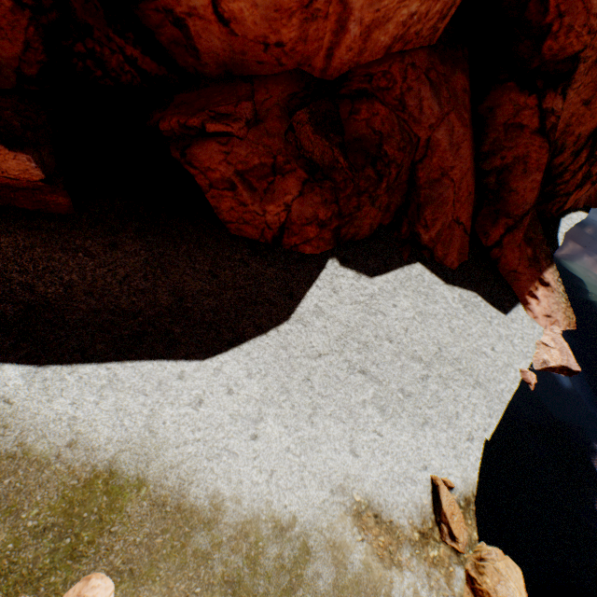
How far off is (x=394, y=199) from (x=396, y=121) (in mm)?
2486

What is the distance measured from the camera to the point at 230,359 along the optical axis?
7719 millimetres

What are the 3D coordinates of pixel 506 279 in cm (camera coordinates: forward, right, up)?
(1399, 973, 90)

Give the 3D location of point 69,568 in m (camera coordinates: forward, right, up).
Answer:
(5.04, -3.86, -4.56)

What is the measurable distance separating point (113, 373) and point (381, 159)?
9.74 m

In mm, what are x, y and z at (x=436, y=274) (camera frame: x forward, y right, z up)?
(11492, 5297, 916)

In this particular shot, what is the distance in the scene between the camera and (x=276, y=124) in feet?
29.6

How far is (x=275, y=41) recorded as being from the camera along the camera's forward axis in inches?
389

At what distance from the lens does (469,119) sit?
1255cm

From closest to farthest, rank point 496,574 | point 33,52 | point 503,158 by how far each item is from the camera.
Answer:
point 496,574
point 33,52
point 503,158

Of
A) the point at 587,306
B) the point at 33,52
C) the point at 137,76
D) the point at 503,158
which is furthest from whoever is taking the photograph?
the point at 587,306

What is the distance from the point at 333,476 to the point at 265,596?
8.18 ft

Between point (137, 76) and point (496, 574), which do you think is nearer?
point (496, 574)

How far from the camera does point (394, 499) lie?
24.4 ft

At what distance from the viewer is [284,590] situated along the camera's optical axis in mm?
5664

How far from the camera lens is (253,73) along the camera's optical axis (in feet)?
35.6

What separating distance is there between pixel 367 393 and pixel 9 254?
9.55 metres

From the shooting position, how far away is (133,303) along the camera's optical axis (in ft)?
25.2

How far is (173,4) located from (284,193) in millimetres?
7433

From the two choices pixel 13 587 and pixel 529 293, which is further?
pixel 529 293

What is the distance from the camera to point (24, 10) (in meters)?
7.94

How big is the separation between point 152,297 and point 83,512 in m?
4.61

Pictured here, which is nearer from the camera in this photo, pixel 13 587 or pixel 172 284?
pixel 13 587
